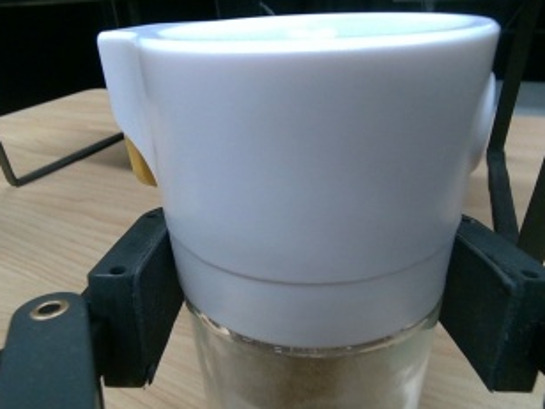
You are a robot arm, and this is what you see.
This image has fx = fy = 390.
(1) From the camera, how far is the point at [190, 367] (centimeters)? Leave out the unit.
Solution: 16.9
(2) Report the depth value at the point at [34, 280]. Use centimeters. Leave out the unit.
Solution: 23.2
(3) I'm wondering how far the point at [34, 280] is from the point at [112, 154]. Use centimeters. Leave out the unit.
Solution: 19.6
